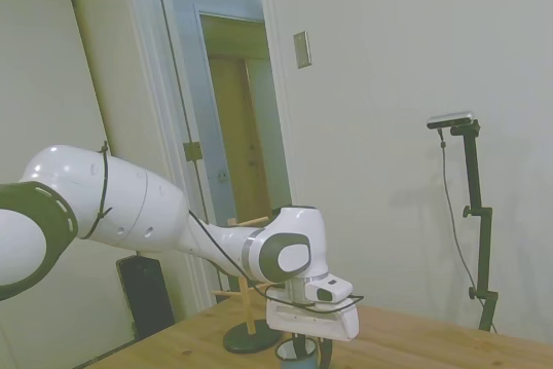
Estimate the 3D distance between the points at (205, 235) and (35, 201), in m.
0.323
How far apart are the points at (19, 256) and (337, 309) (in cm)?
49.3
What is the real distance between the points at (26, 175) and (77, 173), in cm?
5.3
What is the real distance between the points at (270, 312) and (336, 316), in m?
0.155
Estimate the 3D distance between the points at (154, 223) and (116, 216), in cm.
4.5
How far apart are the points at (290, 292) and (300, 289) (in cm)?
2.6
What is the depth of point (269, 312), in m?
0.833
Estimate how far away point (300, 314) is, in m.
0.795
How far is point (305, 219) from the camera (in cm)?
72.8
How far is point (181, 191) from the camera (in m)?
0.552
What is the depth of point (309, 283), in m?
0.745
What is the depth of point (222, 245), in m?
0.727
